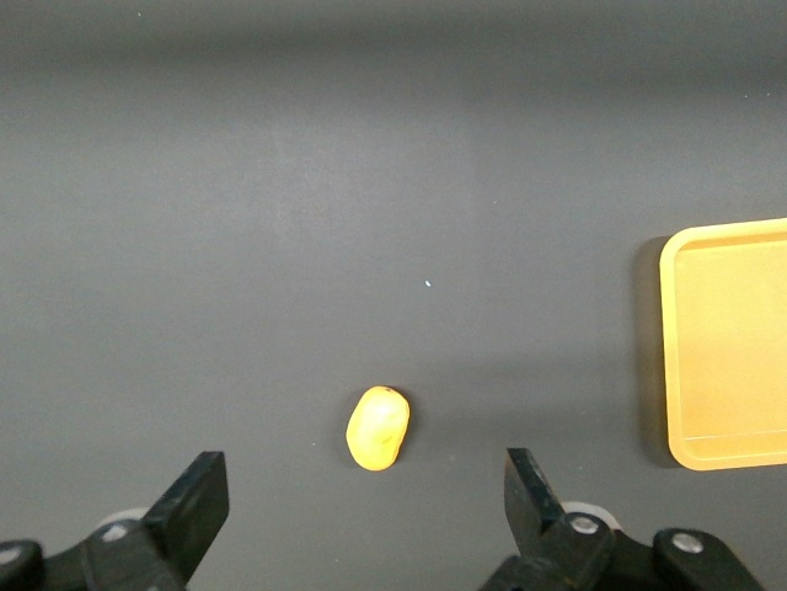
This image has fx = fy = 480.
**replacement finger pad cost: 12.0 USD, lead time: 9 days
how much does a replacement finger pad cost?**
A replacement finger pad costs 12.0 USD.

**After a 24 centimeters push forward along its pointing axis, is the end effector still shy of the potato near column 378, row 429? Reply YES or NO.**
YES

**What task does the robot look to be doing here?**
Likely picking up a small object

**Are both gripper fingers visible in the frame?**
Yes, both fingers show at the bottom edge.

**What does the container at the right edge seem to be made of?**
It looks like it's made of plastic.

